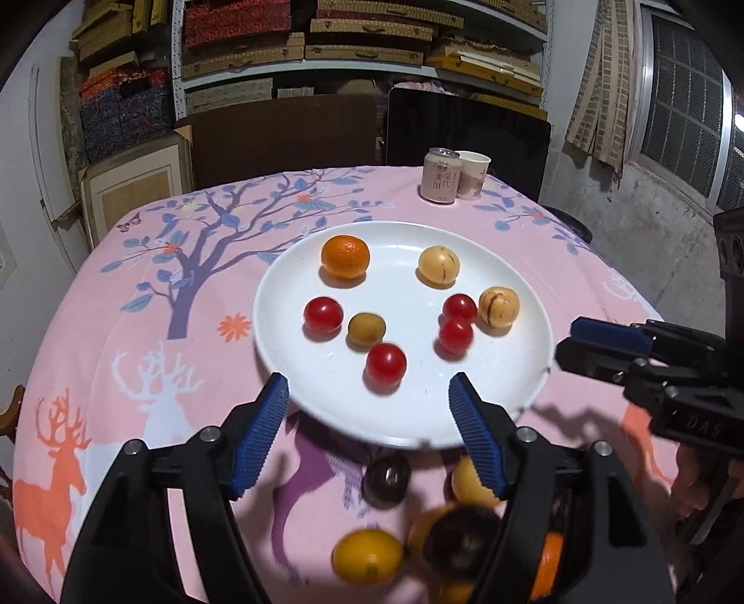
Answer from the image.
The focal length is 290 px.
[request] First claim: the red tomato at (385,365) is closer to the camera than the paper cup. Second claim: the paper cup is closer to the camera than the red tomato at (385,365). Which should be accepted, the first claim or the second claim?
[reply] the first claim
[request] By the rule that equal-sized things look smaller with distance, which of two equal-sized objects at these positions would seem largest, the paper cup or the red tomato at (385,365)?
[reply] the red tomato
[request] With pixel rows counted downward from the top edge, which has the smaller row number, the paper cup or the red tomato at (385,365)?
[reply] the paper cup
